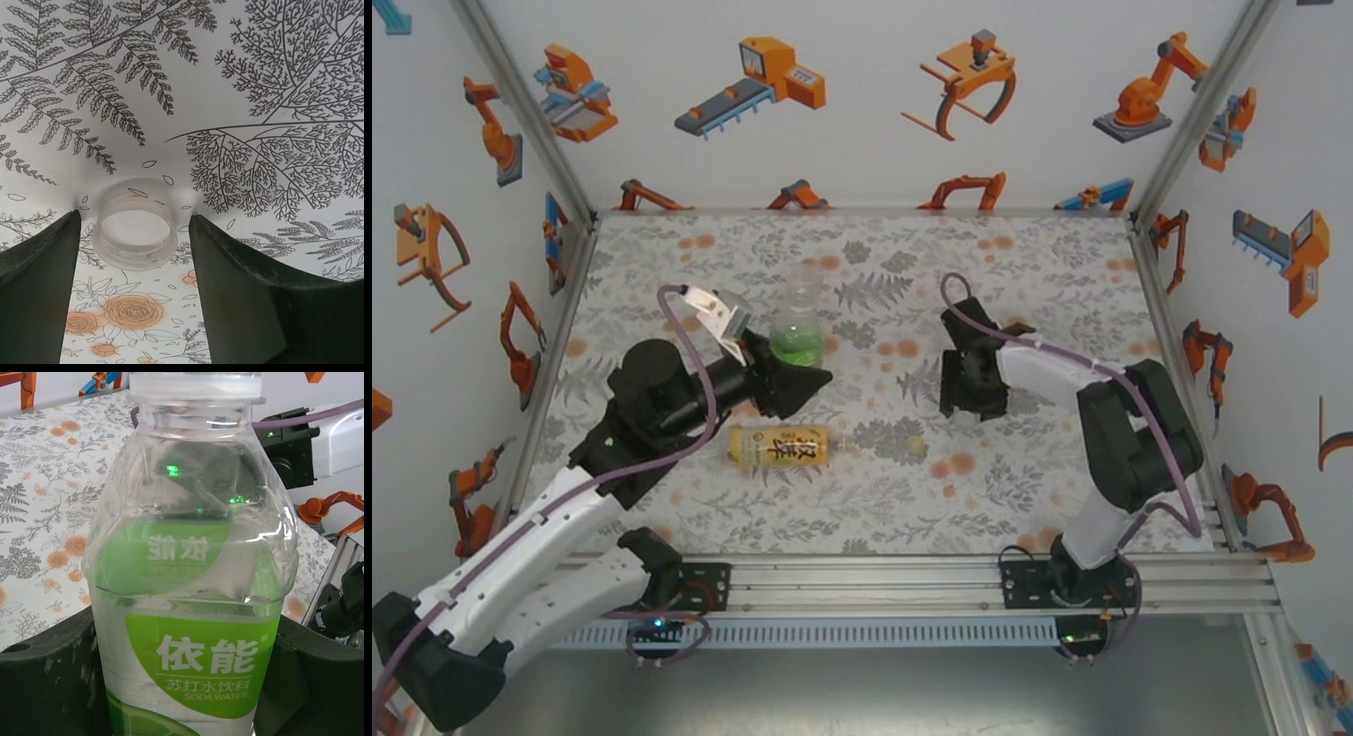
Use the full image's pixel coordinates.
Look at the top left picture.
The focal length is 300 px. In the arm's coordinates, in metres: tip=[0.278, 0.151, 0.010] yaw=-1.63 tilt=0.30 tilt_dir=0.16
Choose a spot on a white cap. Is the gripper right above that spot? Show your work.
White cap: pixel (135, 231)
Going straight down, the gripper lands at: (134, 217)
Error right in the image: about 0.001 m
Error up in the image: about -0.009 m
Image right, in the arm's axes = (cos(yaw), sin(yaw)) = (cos(-1.63), sin(-1.63)) = (-0.059, -0.998)
Image up, in the arm's axes = (-sin(yaw), cos(yaw)) = (0.998, -0.059)
Move = error right * image right + error up * image up = 0.001 * (-0.059, -0.998) + (-0.009) * (0.998, -0.059) = (-0.009, 0.000) m
Goal = tip + move = (0.278, 0.151) + (-0.009, 0.000) = (0.269, 0.151) m
Length of the move = sqrt((-0.009)^2 + 0.000^2) = 0.009 m
Lined up (within 0.02 m)? 0.009 < 0.02, so yes
